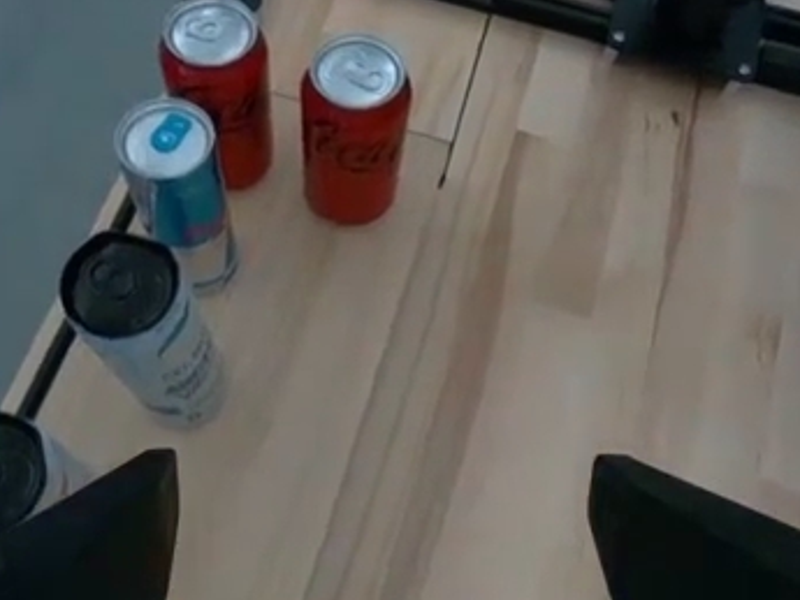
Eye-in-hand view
- Looking at the image, does the blue can at (163, 135) sit to the right of the end effector?
- No.
- How much should the end effector move right or left, up or down, and forward or back to get to the red can at (216, 54)?
- Left 8.1 cm, then up 7.6 cm, then forward 37.0 cm.
- Ignoring left-right and up-down, how far ahead of the fingers along the gripper's axis is the blue can at (163, 135)?
- ~31.7 cm.
- quick one: wrist camera frame, up or down for the fingers to point at the blue can at (163, 135)
- Up.
